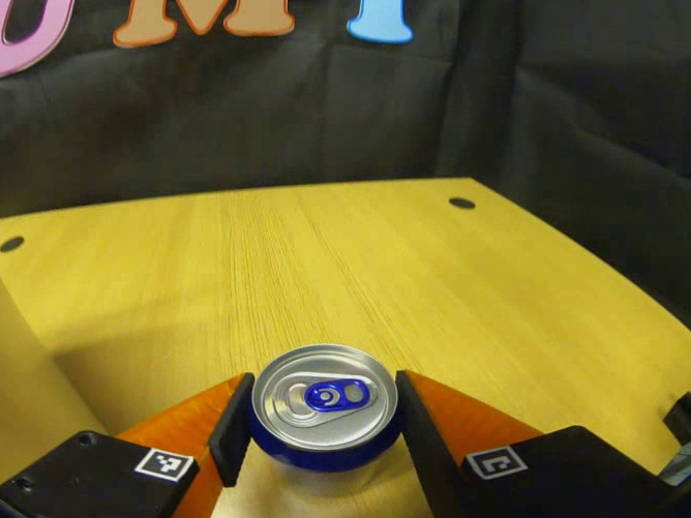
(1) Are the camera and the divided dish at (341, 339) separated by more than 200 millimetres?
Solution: This photo doesn't show any divided dish.
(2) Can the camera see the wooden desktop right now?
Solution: Yes
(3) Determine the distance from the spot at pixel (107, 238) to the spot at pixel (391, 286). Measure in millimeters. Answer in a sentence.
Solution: Measured point to point, the spot at pixel (107, 238) and the spot at pixel (391, 286) are 418 millimetres apart.
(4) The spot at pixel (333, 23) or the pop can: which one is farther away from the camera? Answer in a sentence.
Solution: Between the spot at pixel (333, 23) and the pop can, the greater distance from the camera belongs to the spot at pixel (333, 23).
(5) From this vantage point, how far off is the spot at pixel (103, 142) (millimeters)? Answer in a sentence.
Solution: In camera coordinates, the spot at pixel (103, 142) has a depth of 427 millimetres.
